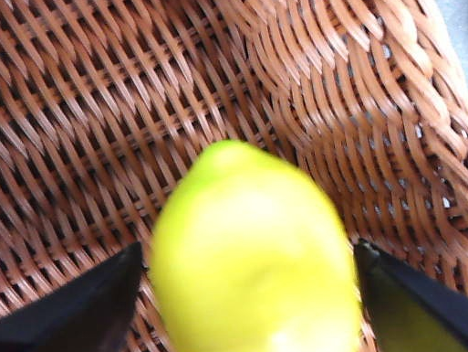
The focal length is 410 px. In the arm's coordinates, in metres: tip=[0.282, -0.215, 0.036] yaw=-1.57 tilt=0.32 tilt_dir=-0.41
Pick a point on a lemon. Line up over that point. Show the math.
Lemon: pixel (255, 270)
Where the gripper would land: (249, 254)
Gap right in the image ~ -0.003 m
Gap up in the image ~ 0.006 m (measured parallel to the ground, though from here the point appears below the landing spot)
Image right, in the arm's axes = (cos(yaw), sin(yaw)) = (cos(-1.57), sin(-1.57)) = (0.001, -1.000)
Image up, in the arm's axes = (-sin(yaw), cos(yaw)) = (1.000, 0.001)
Move = gap right * image right + gap up * image up = -0.003 * (0.001, -1.000) + 0.006 * (1.000, 0.001) = (0.006, 0.003) m
Target = tip + move = (0.282, -0.215) + (0.006, 0.003) = (0.288, -0.212) m
Distance to move = sqrt(0.006**2 + 0.003**2) = 0.007 m
Already lined up (within 0.02 m)? 0.007 < 0.02, so yes
